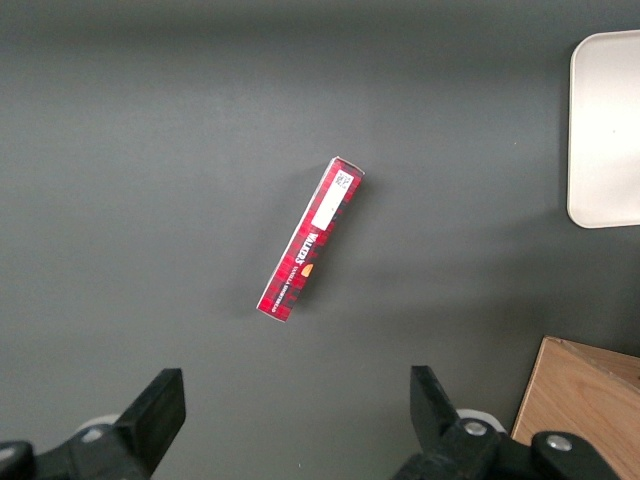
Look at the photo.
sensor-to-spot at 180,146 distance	53.7 cm
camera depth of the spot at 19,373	58.3 cm
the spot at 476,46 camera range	52.3 cm
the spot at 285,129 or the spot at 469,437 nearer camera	The spot at 469,437
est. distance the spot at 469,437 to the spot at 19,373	71.1 cm
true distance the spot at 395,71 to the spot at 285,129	16.9 cm
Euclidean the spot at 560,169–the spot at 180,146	53.9 cm
